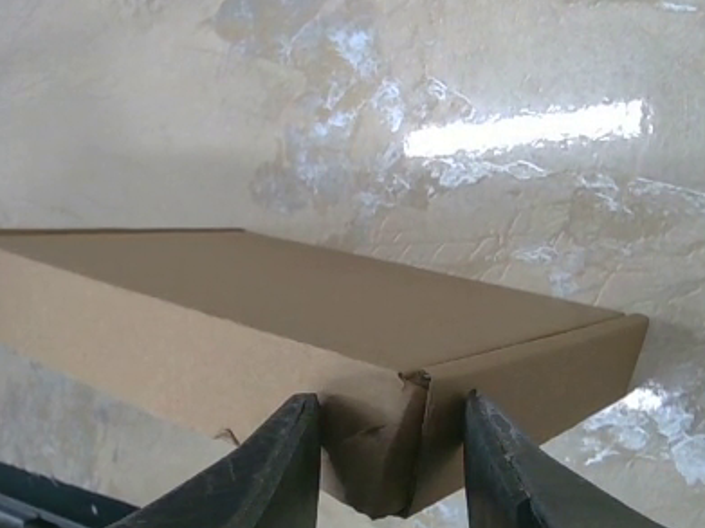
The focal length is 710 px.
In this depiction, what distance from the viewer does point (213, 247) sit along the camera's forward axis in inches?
11.14

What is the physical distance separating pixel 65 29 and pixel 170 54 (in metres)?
0.104

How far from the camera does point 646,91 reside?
22.8 cm

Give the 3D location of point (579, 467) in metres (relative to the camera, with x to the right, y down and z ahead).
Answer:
(0.083, 0.074, 0.250)

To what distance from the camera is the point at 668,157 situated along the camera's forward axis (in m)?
0.225

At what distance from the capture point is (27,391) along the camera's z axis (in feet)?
1.702

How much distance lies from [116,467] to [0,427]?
0.516 feet

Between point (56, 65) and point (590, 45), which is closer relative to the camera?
point (590, 45)

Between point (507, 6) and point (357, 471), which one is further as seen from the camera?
point (507, 6)

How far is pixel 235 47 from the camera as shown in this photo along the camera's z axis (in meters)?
0.352

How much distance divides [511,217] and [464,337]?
10.0 cm

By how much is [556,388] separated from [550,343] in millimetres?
13

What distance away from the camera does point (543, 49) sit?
251 millimetres

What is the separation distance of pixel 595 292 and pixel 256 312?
0.413 ft

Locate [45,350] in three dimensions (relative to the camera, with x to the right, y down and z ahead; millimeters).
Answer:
(-91, 26, 216)

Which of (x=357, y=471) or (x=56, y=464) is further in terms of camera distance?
(x=56, y=464)

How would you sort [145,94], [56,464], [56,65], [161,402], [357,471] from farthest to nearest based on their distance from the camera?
[56,464] > [56,65] > [145,94] > [161,402] > [357,471]

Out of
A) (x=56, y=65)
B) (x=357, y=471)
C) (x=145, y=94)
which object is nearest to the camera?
(x=357, y=471)

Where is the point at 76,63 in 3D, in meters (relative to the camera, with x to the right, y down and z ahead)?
(-0.163, -0.118, 0.441)

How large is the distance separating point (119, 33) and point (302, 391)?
324mm

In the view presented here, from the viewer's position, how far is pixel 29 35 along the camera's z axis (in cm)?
47.5

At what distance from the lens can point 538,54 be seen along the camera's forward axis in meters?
0.252

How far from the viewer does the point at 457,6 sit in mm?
272
